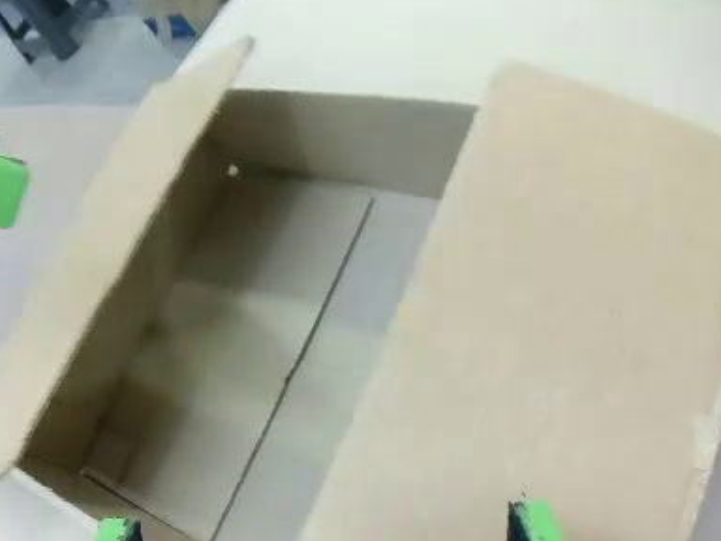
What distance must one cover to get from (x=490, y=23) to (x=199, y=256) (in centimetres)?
24.7

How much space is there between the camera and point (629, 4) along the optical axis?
1.098ft

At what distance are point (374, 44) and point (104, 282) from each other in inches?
7.97

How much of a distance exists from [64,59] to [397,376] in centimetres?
249.6

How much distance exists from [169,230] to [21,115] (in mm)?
347

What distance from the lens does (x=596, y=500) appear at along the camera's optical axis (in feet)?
0.680

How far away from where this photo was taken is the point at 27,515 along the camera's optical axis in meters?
0.295

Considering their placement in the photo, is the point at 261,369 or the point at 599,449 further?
the point at 261,369

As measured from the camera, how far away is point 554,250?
9.54 inches

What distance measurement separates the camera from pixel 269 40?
41.0cm

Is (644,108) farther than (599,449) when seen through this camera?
Yes

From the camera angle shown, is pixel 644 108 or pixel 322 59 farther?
pixel 322 59

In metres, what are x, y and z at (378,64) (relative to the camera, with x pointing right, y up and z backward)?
(0.011, 0.113, -0.363)

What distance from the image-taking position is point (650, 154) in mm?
256

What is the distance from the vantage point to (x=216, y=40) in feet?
1.411

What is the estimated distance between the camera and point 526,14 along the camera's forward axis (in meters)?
0.352

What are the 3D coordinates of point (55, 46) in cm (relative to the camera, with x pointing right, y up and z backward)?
(-109.7, 84.9, -224.2)
